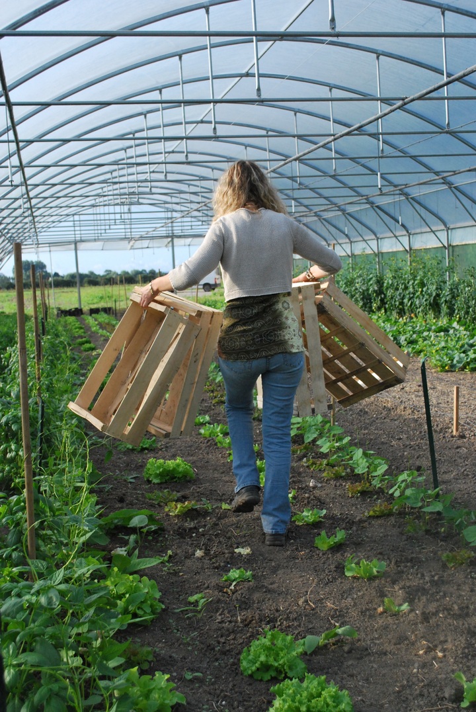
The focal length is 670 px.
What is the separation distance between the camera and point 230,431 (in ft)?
11.1

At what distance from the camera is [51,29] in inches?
287

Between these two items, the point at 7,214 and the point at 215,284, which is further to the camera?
the point at 215,284

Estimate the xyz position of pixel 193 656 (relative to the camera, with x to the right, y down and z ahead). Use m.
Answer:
(-0.15, 1.04, 2.32)

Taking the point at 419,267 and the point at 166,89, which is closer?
the point at 166,89

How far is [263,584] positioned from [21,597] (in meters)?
1.28

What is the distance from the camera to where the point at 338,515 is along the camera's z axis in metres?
3.51

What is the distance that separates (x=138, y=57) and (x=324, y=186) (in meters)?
9.66

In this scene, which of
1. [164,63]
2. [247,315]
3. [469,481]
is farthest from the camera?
[164,63]

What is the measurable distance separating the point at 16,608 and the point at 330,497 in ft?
7.80

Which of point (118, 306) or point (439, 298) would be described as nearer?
point (439, 298)

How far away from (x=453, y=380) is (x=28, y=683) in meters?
6.35

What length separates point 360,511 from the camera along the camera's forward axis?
3.58 meters

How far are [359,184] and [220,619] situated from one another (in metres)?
14.8

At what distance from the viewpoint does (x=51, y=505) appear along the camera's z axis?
253 cm

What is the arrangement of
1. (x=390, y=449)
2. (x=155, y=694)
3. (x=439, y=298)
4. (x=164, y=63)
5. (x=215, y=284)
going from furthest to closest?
(x=215, y=284)
(x=439, y=298)
(x=164, y=63)
(x=390, y=449)
(x=155, y=694)

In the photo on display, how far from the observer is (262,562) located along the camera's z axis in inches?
120

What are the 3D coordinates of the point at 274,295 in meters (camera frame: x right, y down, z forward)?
(0.17, -0.28, 3.14)

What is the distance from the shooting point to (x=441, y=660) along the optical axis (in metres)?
2.26

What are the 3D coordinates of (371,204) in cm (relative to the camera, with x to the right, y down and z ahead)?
(345, -393, 1739)

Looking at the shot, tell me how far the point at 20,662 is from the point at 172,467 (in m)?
2.51

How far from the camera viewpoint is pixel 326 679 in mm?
2209

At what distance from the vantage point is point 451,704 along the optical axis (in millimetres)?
2043
